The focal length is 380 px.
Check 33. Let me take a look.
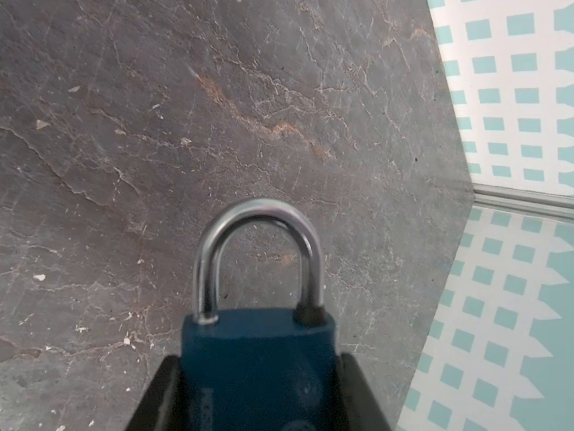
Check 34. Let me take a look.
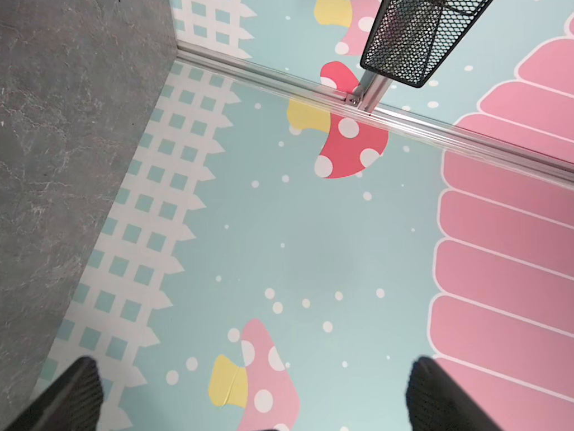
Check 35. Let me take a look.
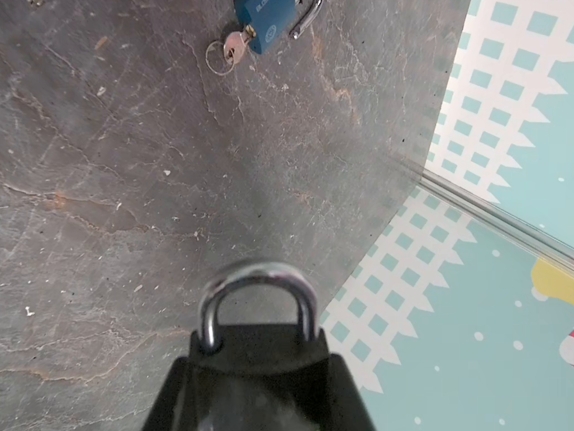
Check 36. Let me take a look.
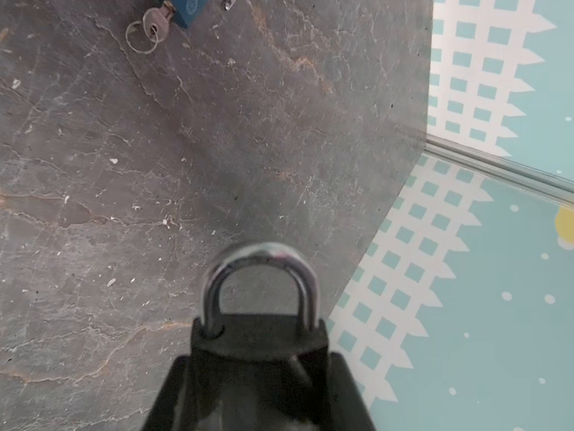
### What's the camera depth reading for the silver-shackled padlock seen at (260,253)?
0.08 m

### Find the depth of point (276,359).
0.09 m

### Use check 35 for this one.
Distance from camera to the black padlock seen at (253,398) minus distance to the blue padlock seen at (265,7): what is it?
-0.11 m

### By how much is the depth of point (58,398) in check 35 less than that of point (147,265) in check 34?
0.43 m

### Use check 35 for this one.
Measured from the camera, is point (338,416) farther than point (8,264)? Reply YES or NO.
NO

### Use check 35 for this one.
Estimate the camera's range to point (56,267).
0.20 m

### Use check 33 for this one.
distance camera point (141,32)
0.21 m

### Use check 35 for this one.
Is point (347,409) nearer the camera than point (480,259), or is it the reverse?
Point (347,409)

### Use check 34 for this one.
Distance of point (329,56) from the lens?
0.73 m

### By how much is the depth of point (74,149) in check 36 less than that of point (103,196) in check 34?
0.41 m

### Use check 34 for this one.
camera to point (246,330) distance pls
0.70 m

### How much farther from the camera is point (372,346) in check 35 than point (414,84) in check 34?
0.32 m

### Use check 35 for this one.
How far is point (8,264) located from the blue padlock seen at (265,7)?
0.18 m

